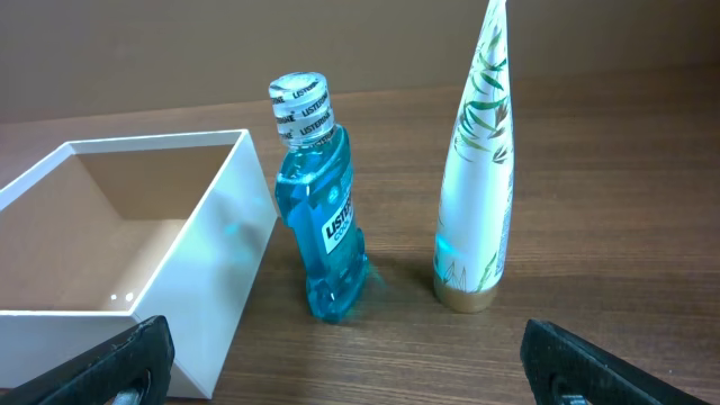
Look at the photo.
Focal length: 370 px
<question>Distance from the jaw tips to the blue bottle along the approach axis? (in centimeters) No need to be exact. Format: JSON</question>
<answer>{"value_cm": 12}</answer>
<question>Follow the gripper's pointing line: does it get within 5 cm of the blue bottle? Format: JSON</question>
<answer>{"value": true}</answer>
